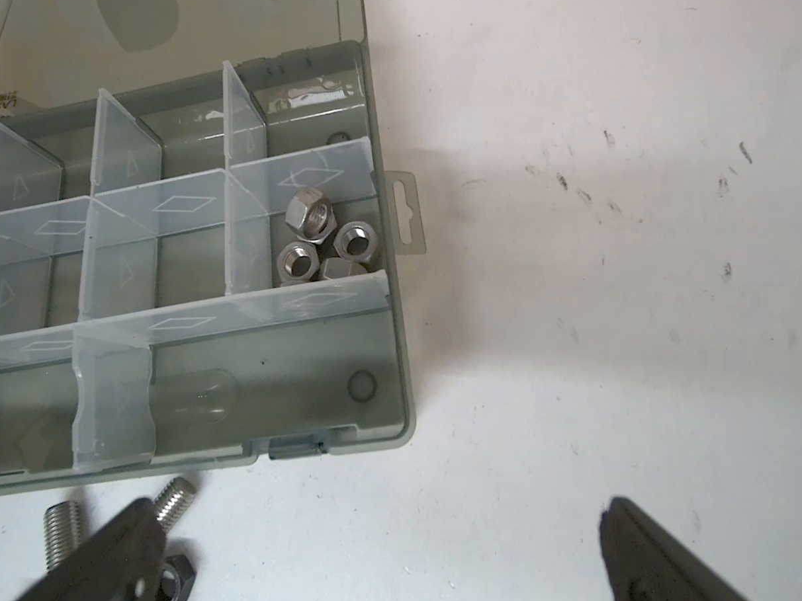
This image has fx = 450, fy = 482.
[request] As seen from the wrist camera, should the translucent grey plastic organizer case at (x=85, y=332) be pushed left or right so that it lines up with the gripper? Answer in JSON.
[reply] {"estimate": "right"}
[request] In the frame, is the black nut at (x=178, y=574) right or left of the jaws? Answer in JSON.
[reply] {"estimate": "left"}
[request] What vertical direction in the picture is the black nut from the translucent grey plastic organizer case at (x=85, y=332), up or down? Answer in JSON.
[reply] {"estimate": "down"}
